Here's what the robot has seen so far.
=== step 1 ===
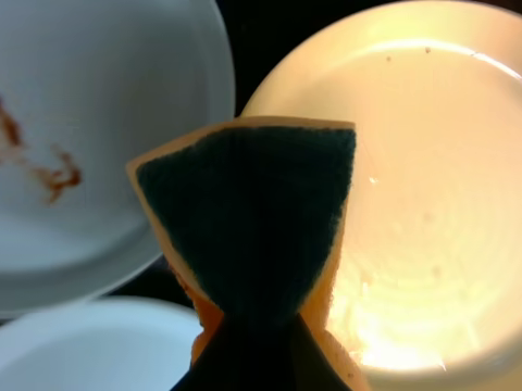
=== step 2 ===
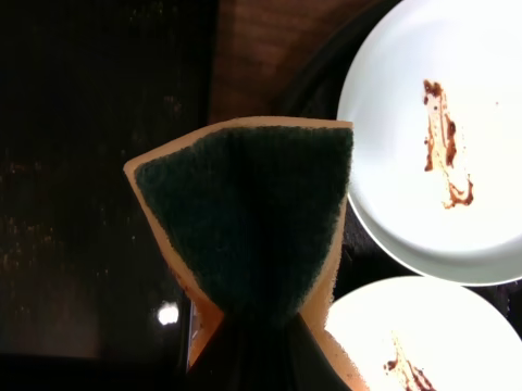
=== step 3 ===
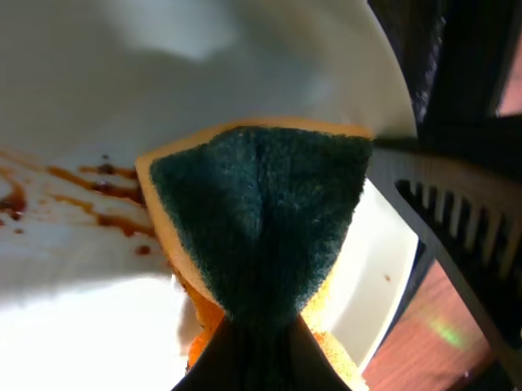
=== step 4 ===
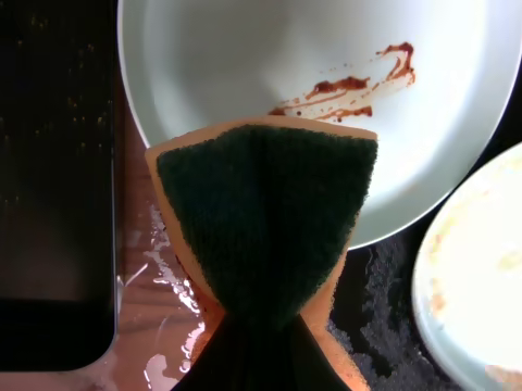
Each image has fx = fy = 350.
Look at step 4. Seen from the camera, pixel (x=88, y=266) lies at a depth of 190 millimeters.
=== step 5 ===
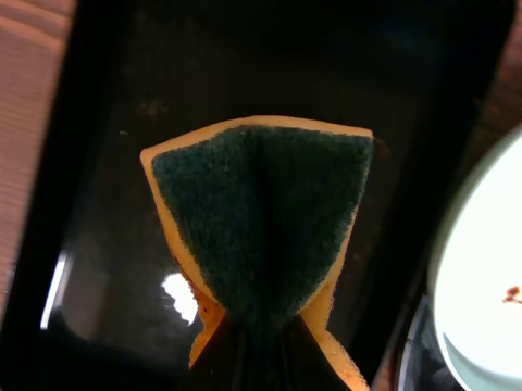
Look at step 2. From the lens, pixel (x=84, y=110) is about 209 millimeters away.
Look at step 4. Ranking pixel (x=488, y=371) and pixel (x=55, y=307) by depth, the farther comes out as pixel (x=488, y=371).
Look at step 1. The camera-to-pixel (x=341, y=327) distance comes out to 163 millimeters.
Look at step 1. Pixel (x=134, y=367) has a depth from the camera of 155 millimeters.
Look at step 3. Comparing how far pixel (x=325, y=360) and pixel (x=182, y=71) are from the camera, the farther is pixel (x=182, y=71).
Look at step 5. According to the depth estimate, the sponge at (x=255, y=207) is 85 millimeters from the camera.
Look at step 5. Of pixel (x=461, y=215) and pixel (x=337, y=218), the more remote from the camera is pixel (x=461, y=215).
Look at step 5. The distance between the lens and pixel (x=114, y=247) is 201 millimeters.
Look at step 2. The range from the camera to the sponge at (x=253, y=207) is 85 millimeters.
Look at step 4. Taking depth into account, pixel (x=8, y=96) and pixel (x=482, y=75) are 240 millimeters apart.
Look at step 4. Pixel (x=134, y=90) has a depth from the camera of 161 millimeters.
